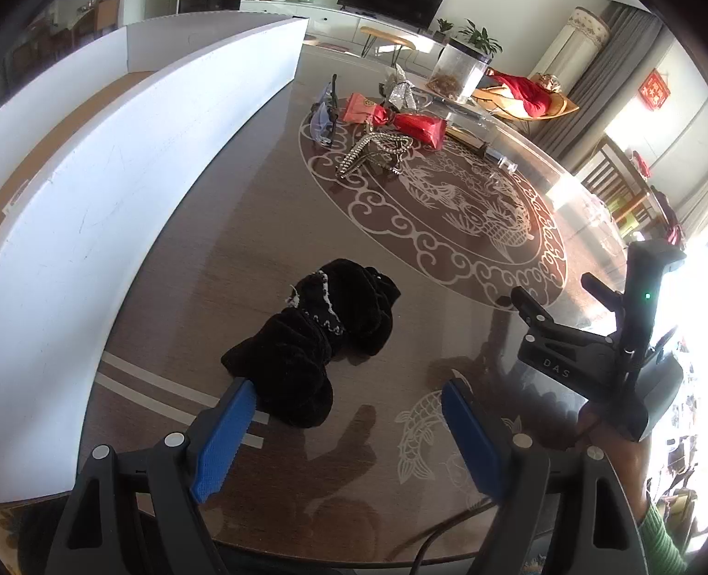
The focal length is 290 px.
Q1. So how far away from us is the spot at column 523, row 167 in this picture? A rough figure will do. Write numbers in words.
A1. forty centimetres

Q2. From the camera, how far is the spot at column 427, row 188? A rough figure will do. Write numbers in words.
A2. twenty-six centimetres

Q3. At what distance from the camera does the spot at column 162, row 280 appear? A rough figure will do. Write numbers in words.
A3. fifteen centimetres

Q4. So is the spot at column 380, row 425 further from the camera than 10 centimetres, would you say?
A4. yes

Q5. Which is more close to camera, the spot at column 222, row 167 or the spot at column 141, row 386?
A5. the spot at column 141, row 386

Q6. Let me know the depth of the spot at column 292, row 314. A rough figure will do. Write numbers in words.
A6. thirteen centimetres

